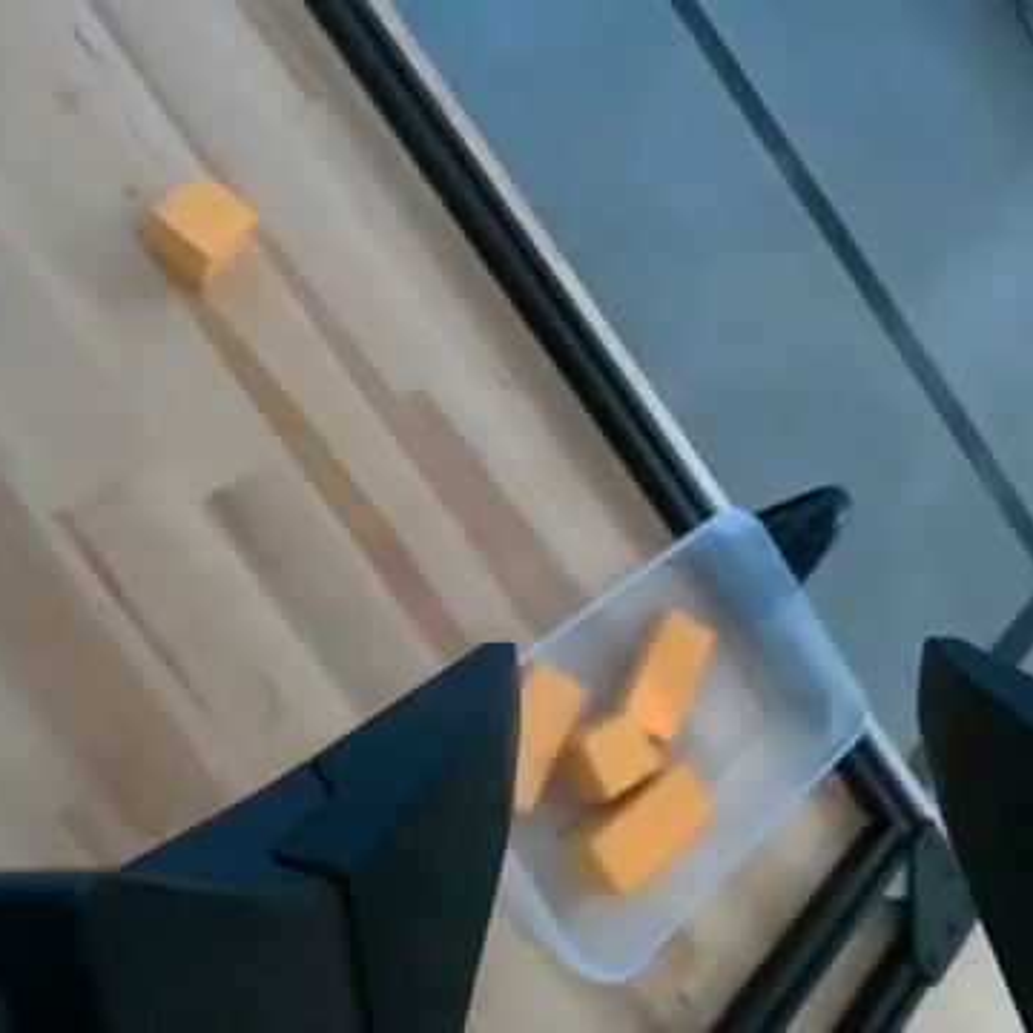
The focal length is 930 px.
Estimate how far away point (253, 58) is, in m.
0.446
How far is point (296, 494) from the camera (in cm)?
40.6
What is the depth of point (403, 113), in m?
0.470
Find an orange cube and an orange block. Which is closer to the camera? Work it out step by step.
Orange cube: at (202, 225), depth ≈ 38.4 cm
Orange block: at (678, 644), depth ≈ 46.6 cm
Comparison: 38.4 < 46.6
Closer to the camera: orange cube
